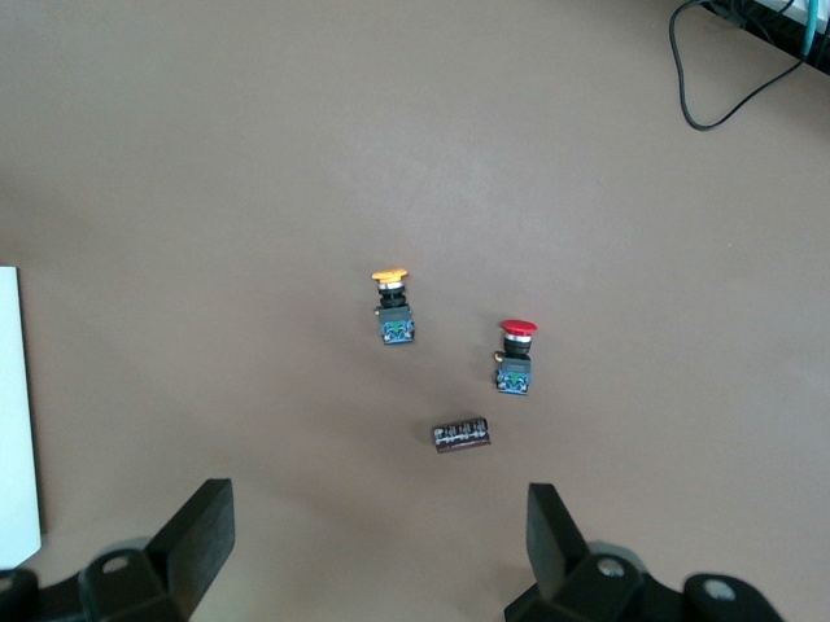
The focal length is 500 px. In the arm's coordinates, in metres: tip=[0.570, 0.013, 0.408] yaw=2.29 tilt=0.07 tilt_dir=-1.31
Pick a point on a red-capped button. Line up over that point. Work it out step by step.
Red-capped button: pixel (516, 327)
Where the gripper would land: (426, 333)
Gap right in the image: about 0.099 m
Gap up in the image: about 0.009 m
Image right, in the arm's axes = (cos(yaw), sin(yaw)) = (cos(2.29), sin(2.29)) = (-0.659, 0.752)
Image up, in the arm's axes = (-sin(yaw), cos(yaw)) = (-0.752, -0.659)
Move = gap right * image right + gap up * image up = 0.099 * (-0.659, 0.752) + 0.009 * (-0.752, -0.659) = (-0.072, 0.069) m
Target = tip + move = (0.570, 0.013) + (-0.072, 0.069) = (0.498, 0.082) m
Distance to move = sqrt((-0.072)^2 + 0.069^2) = 0.100 m
Lined up already (within 0.02 m)? 0.100 >= 0.02, so no
